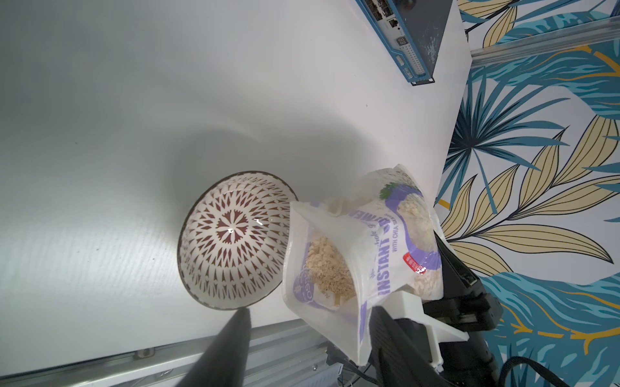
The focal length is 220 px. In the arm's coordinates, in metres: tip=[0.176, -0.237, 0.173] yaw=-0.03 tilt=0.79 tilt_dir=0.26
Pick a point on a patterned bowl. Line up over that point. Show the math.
Patterned bowl: at (233, 239)
Where the gripper would land: (200, 223)
Error right in the picture: about 0.030 m
Error up in the picture: about -0.027 m
Picture right, in the arm's axes = (cos(yaw), sin(yaw)) = (cos(-0.03), sin(-0.03)) = (1.000, -0.030)
Picture up, in the arm's axes = (-sin(yaw), cos(yaw)) = (0.030, 1.000)
Move = error right * picture right + error up * picture up = 0.030 * (1.000, -0.030) + (-0.027) * (0.030, 1.000) = (0.029, -0.028) m
Target = tip + move = (0.176, -0.237) + (0.029, -0.028) = (0.205, -0.265) m
Distance to move = sqrt(0.029^2 + (-0.028)^2) = 0.040 m
Already lined up (within 0.02 m)? 0.040 >= 0.02, so no
